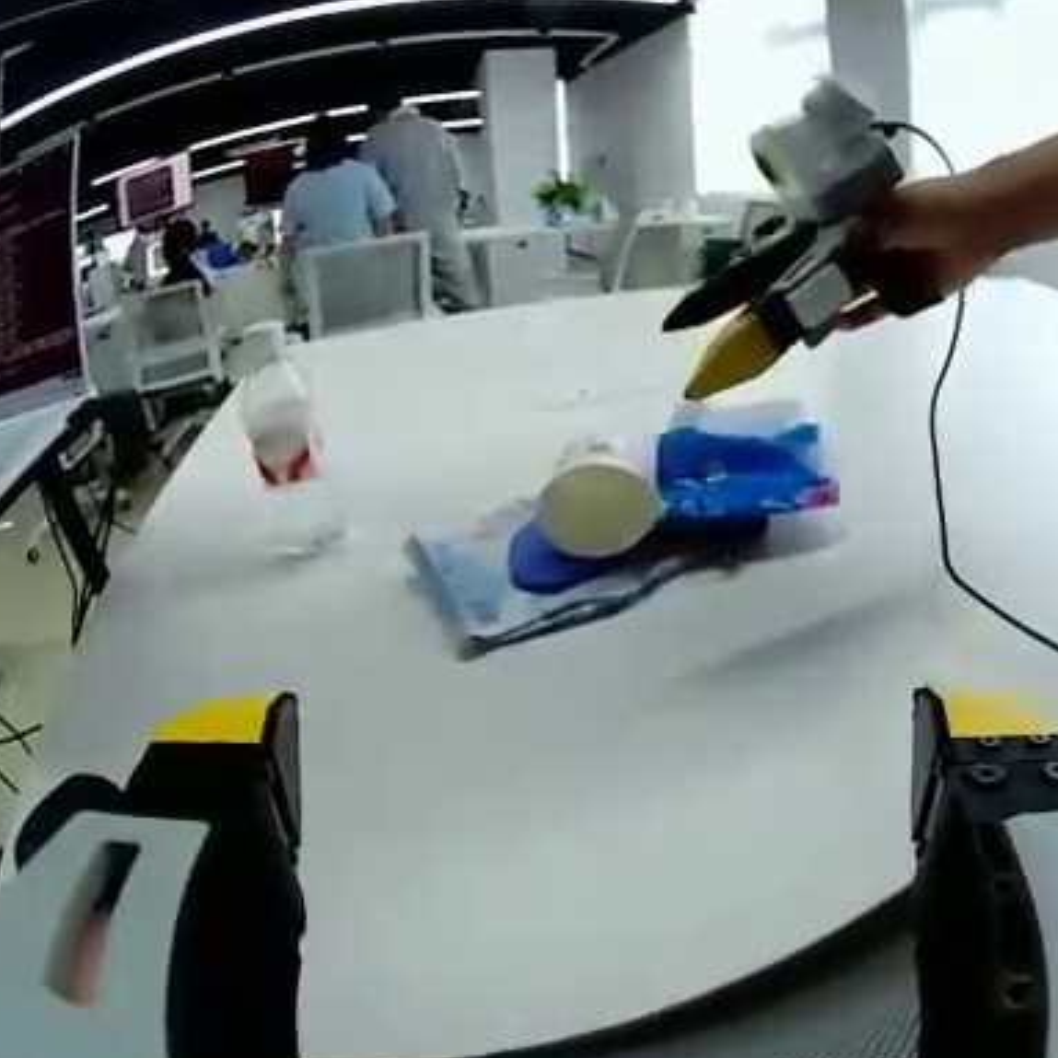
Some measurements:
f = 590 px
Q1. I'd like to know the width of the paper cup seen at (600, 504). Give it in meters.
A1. About 0.076 m

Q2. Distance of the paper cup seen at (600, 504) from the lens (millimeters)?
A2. About 373 mm

